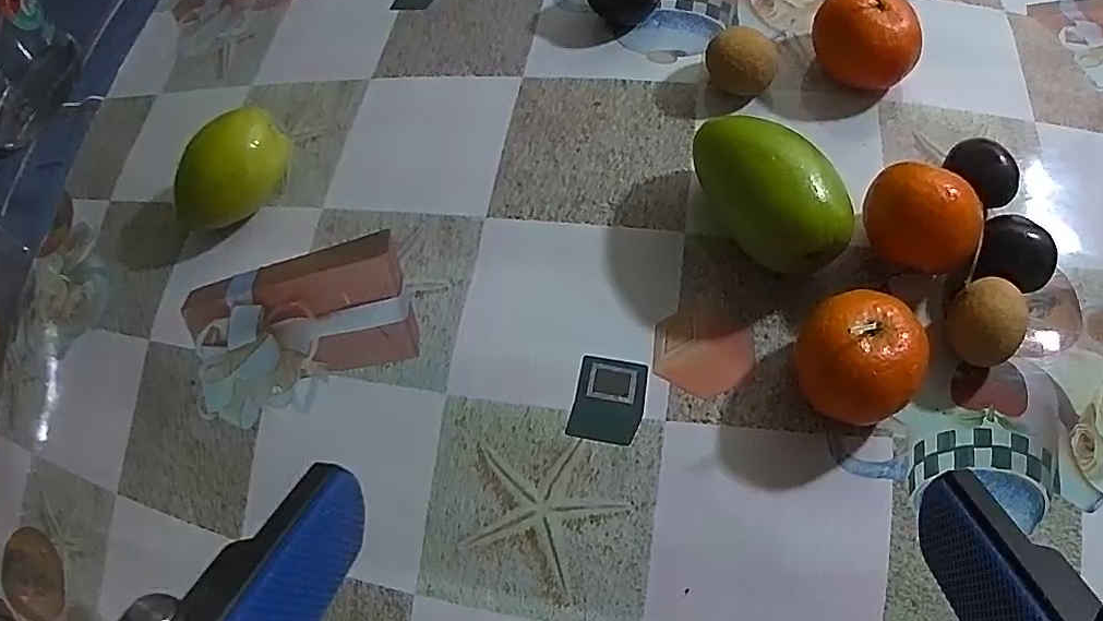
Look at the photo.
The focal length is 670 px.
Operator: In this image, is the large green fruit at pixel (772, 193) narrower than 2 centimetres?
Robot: no
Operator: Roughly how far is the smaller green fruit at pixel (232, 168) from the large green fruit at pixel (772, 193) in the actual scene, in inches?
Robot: Roughly 7 inches.
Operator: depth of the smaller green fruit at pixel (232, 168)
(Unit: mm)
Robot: Depth: 206 millimetres.
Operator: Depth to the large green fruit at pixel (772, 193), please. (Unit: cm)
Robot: 18 centimetres from the camera.
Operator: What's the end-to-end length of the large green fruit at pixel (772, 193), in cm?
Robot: 6 centimetres or so.
